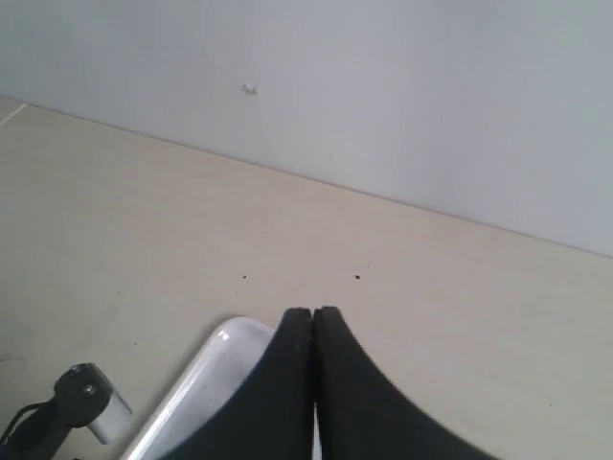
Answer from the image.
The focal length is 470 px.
pixel 316,355 depth from viewpoint: 9.7 cm
measured depth of pixel 80,443: 43.2 cm
depth to pixel 16,56: 74.2 cm
viewer distance to pixel 185,241: 56.9 cm
point-to-point distance pixel 301,354–pixel 316,355: 0.6 cm
